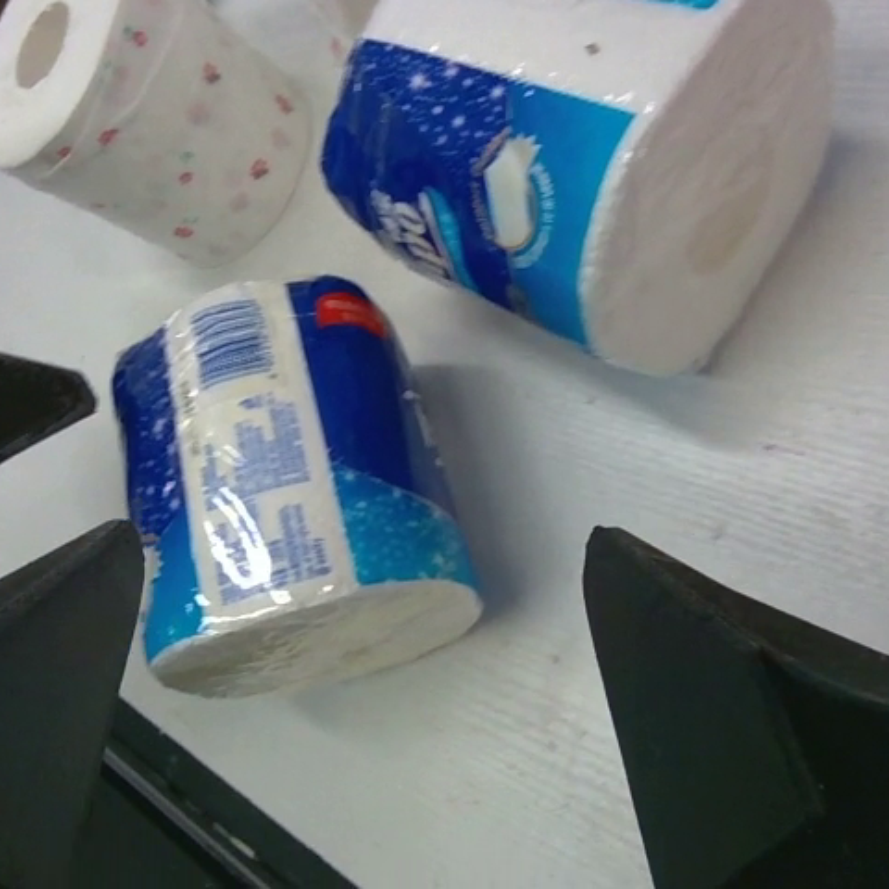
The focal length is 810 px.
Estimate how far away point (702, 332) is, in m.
0.239
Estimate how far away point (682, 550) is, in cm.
25.3
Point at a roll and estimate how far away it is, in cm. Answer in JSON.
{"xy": [576, 158], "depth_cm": 18.5}
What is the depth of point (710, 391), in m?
0.259
